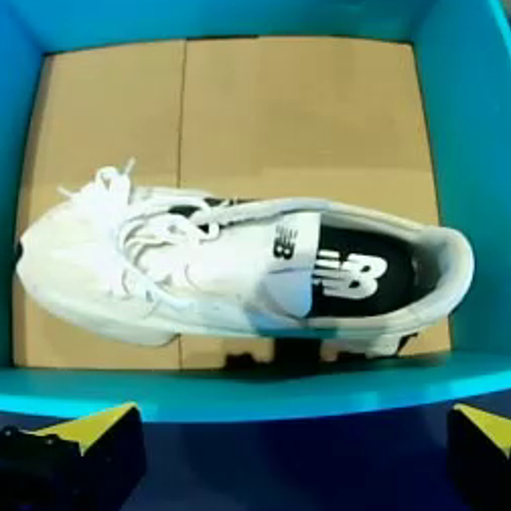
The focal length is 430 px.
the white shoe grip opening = 7.4 cm
